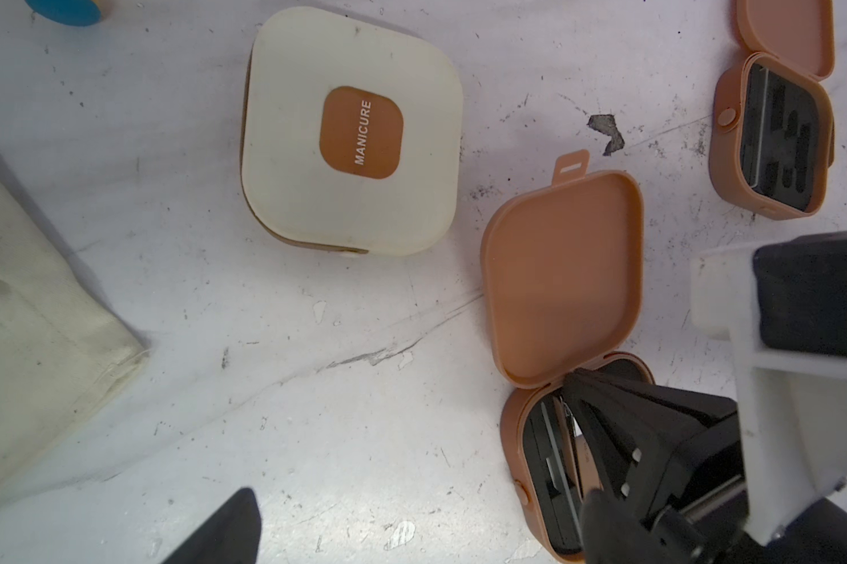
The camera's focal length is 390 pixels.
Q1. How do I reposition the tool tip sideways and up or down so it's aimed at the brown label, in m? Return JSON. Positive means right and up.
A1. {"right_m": -0.031, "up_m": 0.073}

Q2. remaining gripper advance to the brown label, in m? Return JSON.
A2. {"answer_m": 0.146}

